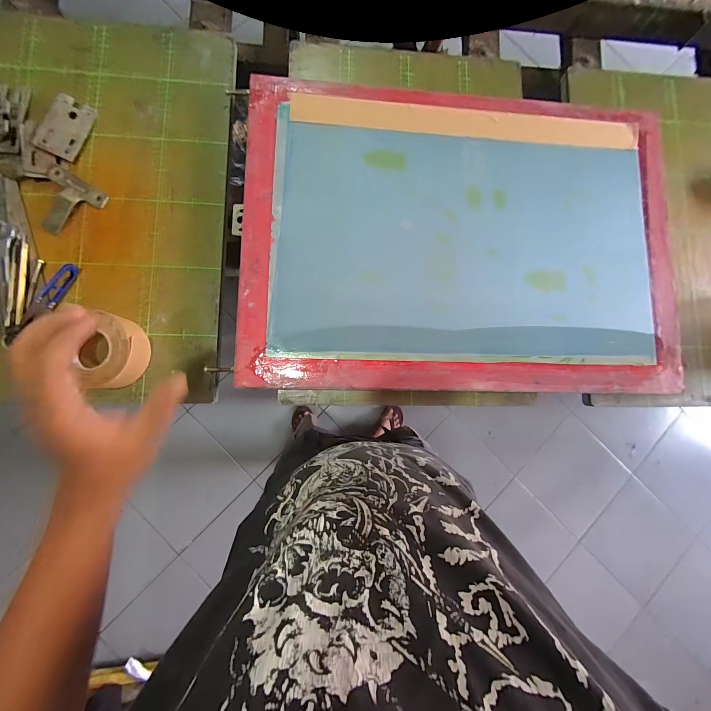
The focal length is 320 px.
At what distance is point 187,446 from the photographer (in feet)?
4.320

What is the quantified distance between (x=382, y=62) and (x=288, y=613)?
737 mm

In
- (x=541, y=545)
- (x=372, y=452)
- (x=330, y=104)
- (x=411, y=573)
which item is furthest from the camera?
(x=541, y=545)

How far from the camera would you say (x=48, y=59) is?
479 mm

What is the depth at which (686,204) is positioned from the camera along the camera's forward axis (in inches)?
21.67

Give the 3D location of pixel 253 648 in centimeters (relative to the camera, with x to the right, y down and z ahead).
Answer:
(-6.0, 17.1, 18.4)

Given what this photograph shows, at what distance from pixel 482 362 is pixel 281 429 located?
1.025m

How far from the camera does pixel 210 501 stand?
4.383 ft

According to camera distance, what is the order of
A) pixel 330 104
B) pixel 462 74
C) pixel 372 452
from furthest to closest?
pixel 462 74, pixel 330 104, pixel 372 452

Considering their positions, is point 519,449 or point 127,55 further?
point 519,449

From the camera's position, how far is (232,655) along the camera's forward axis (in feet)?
0.604

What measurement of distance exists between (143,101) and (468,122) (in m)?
0.501

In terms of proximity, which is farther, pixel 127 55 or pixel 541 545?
pixel 541 545

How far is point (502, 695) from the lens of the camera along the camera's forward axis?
16.3 centimetres

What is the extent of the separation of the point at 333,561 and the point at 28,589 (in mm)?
233

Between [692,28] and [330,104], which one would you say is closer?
[330,104]

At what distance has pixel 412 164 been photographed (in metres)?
0.482

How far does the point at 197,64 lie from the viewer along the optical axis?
0.501 metres

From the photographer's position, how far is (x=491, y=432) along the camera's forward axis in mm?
1378

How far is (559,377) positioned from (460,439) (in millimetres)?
986

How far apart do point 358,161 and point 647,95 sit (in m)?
0.547

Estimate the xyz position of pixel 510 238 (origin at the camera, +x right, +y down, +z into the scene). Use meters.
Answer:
(0.242, -0.182, 0.493)

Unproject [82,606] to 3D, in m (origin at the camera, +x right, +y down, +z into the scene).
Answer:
(-0.226, 0.207, 0.261)
